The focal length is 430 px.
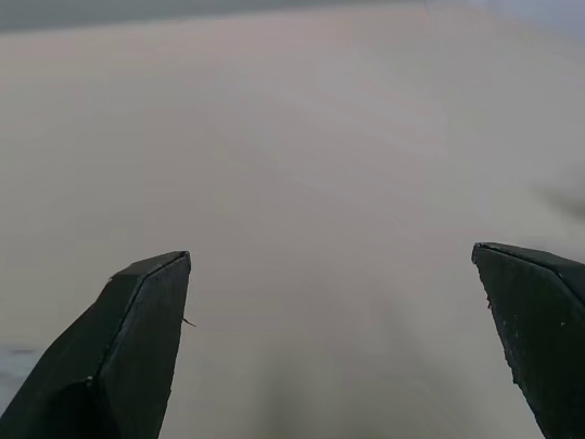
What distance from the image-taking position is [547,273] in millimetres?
78

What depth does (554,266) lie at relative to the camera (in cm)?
7.8

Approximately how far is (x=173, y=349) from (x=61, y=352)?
0.030 meters

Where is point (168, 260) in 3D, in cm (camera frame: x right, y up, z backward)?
(-2.7, -0.9, -9.4)

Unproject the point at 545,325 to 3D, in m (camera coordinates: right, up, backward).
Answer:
(0.045, -0.019, -0.078)

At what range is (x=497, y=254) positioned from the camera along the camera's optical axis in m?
0.097

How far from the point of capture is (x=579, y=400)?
0.069 meters

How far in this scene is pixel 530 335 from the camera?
8.3cm

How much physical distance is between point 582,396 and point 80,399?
0.075 metres

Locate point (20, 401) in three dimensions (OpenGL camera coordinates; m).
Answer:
(-0.036, -0.024, -0.057)

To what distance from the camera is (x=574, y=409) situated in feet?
0.228

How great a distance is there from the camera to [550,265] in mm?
79

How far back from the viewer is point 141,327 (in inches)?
2.84

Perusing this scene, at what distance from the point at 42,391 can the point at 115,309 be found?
1.6 cm

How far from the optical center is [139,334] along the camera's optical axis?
71 millimetres
